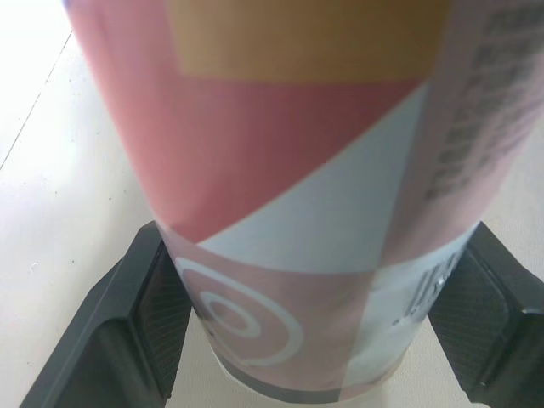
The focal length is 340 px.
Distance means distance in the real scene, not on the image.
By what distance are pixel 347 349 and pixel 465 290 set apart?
0.085 feet

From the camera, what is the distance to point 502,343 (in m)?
0.057

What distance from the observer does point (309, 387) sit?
70 mm

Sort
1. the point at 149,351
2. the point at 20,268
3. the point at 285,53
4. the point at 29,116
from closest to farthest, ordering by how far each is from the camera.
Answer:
the point at 285,53, the point at 149,351, the point at 20,268, the point at 29,116

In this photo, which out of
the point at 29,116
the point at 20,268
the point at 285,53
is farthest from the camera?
the point at 29,116

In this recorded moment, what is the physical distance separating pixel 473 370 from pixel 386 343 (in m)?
0.017

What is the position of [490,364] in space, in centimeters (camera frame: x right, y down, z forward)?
(4.0, 3.0, 6.0)

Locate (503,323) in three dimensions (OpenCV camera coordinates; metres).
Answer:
(0.040, 0.021, 0.057)

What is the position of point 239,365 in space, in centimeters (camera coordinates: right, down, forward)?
(-0.7, 3.5, 7.2)

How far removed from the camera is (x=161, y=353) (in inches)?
2.54

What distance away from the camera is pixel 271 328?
5.9cm

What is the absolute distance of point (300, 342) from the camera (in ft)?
0.198

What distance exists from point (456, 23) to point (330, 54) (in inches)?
0.54

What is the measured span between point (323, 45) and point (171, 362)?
6.6cm

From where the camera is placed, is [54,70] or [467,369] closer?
[467,369]

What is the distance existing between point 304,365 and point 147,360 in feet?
0.097

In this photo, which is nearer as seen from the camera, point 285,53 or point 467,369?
point 285,53

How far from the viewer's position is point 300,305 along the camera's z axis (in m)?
0.055

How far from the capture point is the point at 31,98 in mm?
172

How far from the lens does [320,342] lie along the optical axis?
0.197 ft

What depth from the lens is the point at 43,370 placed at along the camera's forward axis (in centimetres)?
5.3

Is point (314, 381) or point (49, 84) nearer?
point (314, 381)
